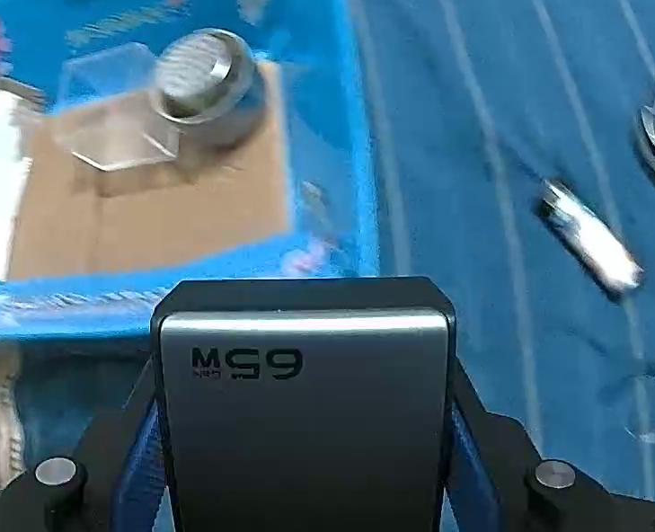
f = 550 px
Which is nearer to the camera, would you say: the point at (10, 502) or the point at (641, 426)?
(A) the point at (10, 502) (B) the point at (641, 426)
A
I want to know how far the lighter near (592, 246) is from the camera.
(A) 8 inches (B) 12 inches
B
camera-to-point at (515, 80) minus camera-to-point at (429, 356)?
(A) 4 inches (B) 9 inches (C) 6 inches (D) 2 inches
B
distance camera the point at (600, 373)
(A) 6 inches (B) 16 inches (C) 8 inches (D) 11 inches
D
Which sits in front relative to the camera, the point at (288, 353) or the point at (588, 223)?
(A) the point at (588, 223) (B) the point at (288, 353)
B
